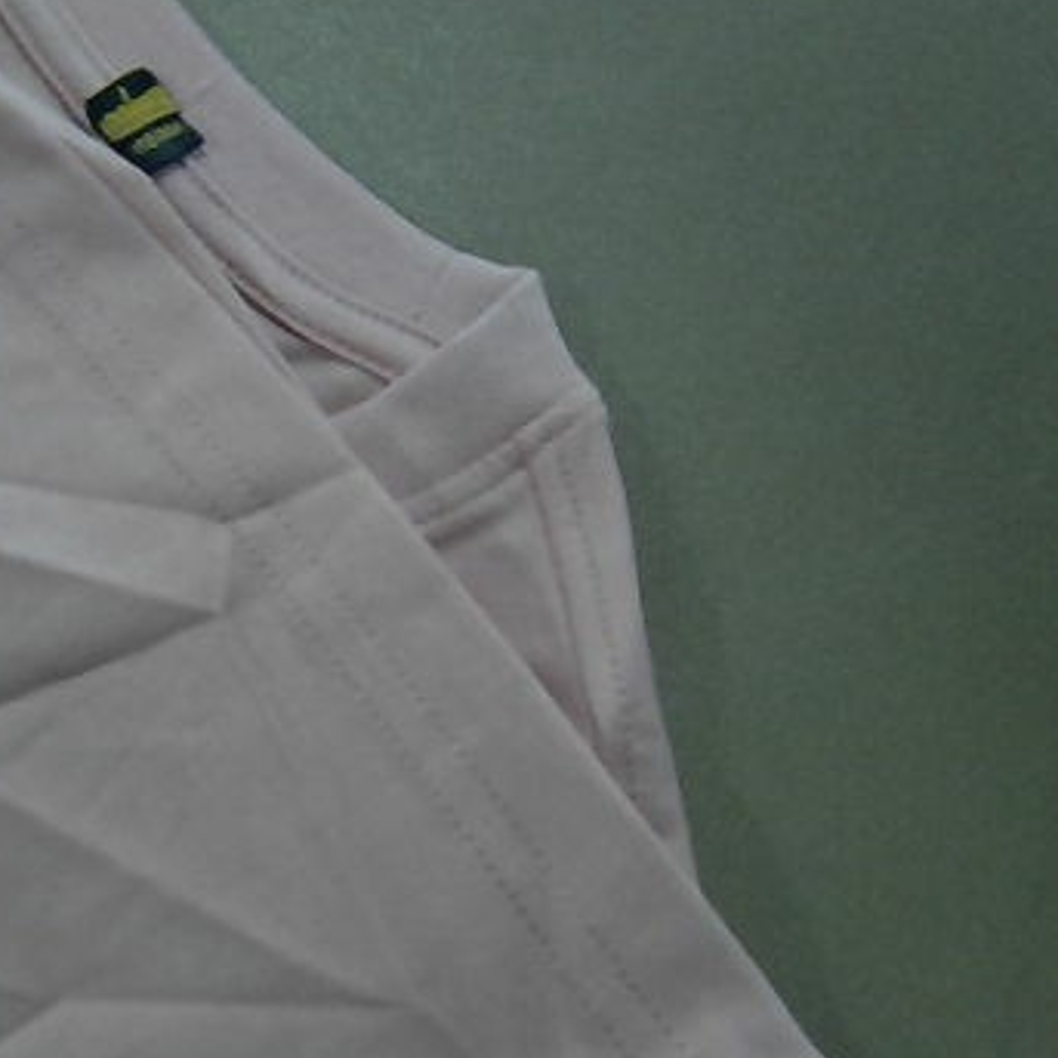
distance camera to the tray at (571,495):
no tray in this image
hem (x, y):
(590,877)
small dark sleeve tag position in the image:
(143,128)
